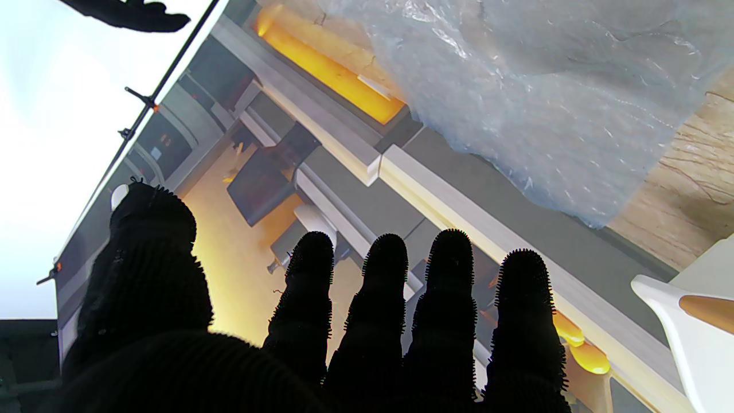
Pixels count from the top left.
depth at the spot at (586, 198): 408 millimeters
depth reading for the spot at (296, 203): 696 millimeters
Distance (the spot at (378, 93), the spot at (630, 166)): 524 millimeters
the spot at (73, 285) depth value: 1255 millimeters
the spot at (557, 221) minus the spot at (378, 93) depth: -238 millimeters
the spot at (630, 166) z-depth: 284 millimeters
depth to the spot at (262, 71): 929 millimeters
